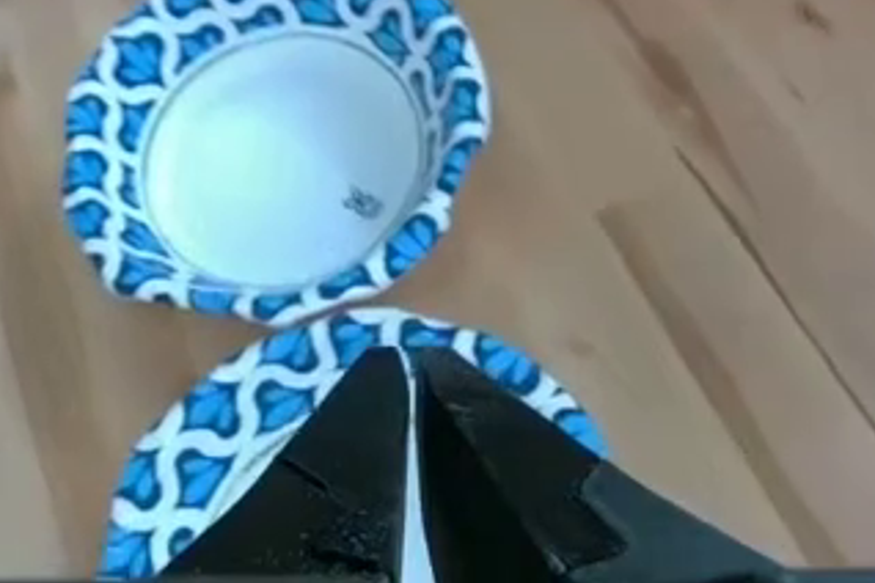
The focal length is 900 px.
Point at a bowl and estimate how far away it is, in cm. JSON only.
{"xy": [279, 122], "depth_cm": 41.9}
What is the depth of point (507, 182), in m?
0.39
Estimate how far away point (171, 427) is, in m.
0.32
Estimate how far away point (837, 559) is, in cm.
30.0
